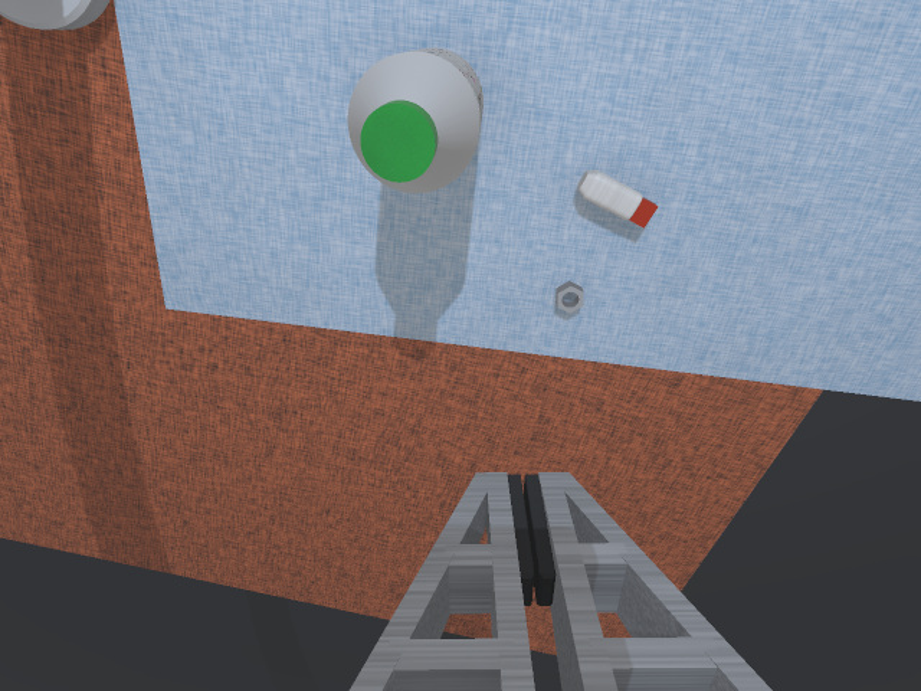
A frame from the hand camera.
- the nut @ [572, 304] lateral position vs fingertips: 7.5 centimetres right
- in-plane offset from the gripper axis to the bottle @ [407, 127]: 3.0 centimetres left and 3.1 centimetres up
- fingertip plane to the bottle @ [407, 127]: 16.4 centimetres
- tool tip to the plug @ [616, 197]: 31.3 centimetres
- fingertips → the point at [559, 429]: 40.1 centimetres
